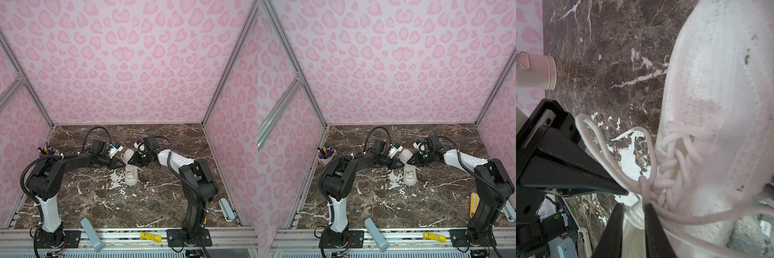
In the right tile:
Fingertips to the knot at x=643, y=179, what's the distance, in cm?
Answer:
My estimate: 2.5 cm.
